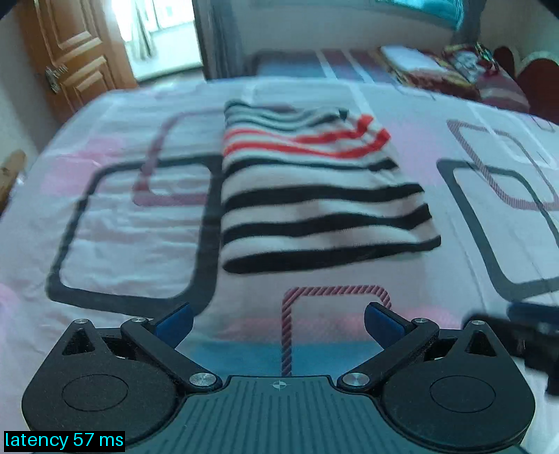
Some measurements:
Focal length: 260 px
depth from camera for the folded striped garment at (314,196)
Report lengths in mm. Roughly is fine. 244 millimetres
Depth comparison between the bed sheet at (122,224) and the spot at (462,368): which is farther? the bed sheet at (122,224)
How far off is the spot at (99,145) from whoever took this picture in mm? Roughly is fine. 383 millimetres
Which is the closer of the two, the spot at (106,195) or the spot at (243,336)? the spot at (243,336)
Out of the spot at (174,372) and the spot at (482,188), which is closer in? the spot at (174,372)
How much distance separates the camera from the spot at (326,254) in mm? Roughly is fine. 240 millimetres
